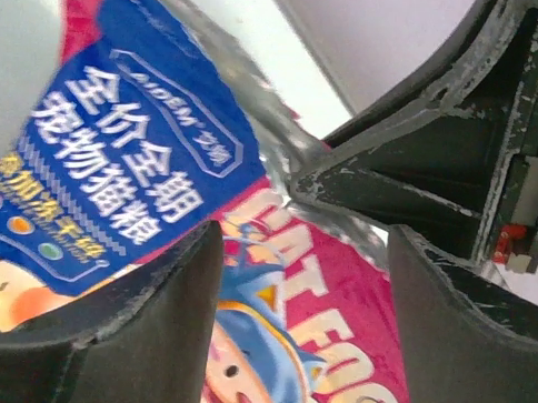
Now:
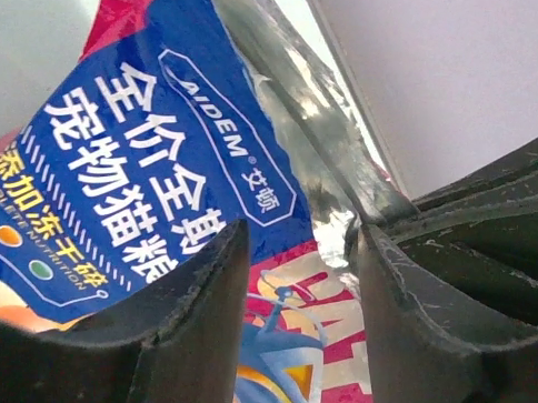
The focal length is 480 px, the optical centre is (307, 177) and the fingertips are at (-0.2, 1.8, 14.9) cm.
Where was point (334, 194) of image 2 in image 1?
[271, 140]
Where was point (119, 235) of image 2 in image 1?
[107, 207]
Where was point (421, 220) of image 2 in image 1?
[333, 153]
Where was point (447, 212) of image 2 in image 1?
[349, 144]
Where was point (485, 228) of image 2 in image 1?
[381, 153]
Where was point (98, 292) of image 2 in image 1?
[98, 262]
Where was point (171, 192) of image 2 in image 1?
[143, 164]
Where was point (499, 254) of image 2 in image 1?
[394, 173]
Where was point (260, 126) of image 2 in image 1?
[202, 97]
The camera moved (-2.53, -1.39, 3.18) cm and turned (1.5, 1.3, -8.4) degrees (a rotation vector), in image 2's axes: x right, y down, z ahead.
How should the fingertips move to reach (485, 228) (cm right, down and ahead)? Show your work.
Match in image 1: (381, 153)
Lens distortion: small
With the camera's turn undone = (381, 153) rotated by (-1.5, -1.3, 8.4) degrees = (372, 176)
Shift in x = 372 - 485 = -113 px
Pixels from centre = 372 - 307 = 65 px
Depth = (focal length · move right - pixels from centre · move ahead) / shift = (480 · (-2.53) - 65 · 3.18) / (-113) = (-1214.4 - 206.7) / (-113) = -1421.1 / (-113) = 12.6 cm
Right of the camera = (x - centre x) · depth / focal length = (485 - 307) · 12.6 / 480 = 4.7 cm
Down from the camera = (y - centre y) · depth / focal length = (228 - 177) · 12.6 / 480 = 1.3 cm
Offset = (right, down, depth) - fingertips = (4.7, 1.3, 12.6) - (-0.2, 1.8, 14.9) = (4.9, -0.5, -2.3) cm
Between the fingers? no
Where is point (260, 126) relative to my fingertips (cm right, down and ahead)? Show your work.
Match in image 1: (202, 97)
Lens distortion: small
With the camera's turn undone = (202, 97) rotated by (-1.5, -1.3, 8.4) degrees = (203, 94)
Shift in x = 203 - 260 = -57 px
Pixels from centre = 203 - 307 = -104 px
Depth = (focal length · move right - pixels from centre · move ahead) / shift = (480 · (-2.53) - (-104) · 3.18) / (-57) = (-1214.4 - (-330.72)) / (-57) = -883.68 / (-57) = 15.5 cm
Right of the camera = (x - centre x) · depth / focal length = (260 - 307) · 15.5 / 480 = -1.5 cm
Down from the camera = (y - centre y) · depth / focal length = (126 - 177) · 15.5 / 480 = -1.6 cm
Offset = (right, down, depth) - fingertips = (-1.5, -1.6, 15.5) - (-0.2, 1.8, 14.9) = (-1.3, -3.4, 0.6) cm
Between the fingers? no
